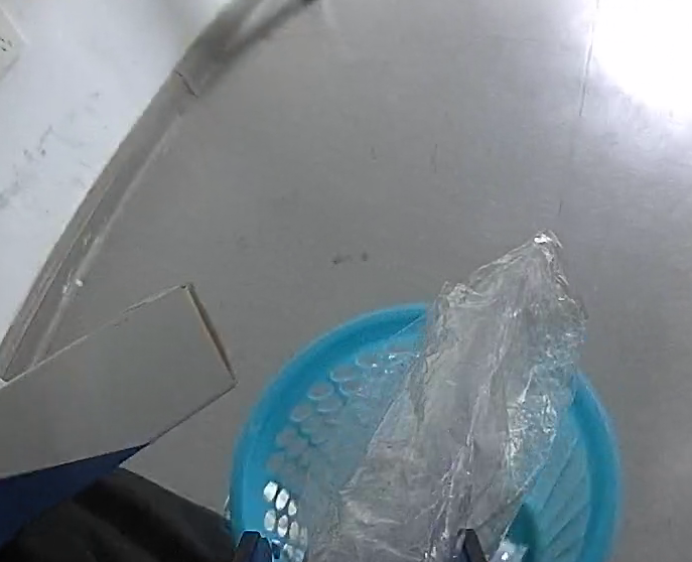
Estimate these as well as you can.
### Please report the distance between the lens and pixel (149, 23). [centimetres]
103.1 centimetres

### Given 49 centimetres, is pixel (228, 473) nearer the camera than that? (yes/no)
No

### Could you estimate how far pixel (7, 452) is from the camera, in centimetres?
11.1 centimetres

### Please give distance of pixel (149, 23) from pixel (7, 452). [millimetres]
1096 millimetres

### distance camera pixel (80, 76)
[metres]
0.911 metres

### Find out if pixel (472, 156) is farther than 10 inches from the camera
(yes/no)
Yes

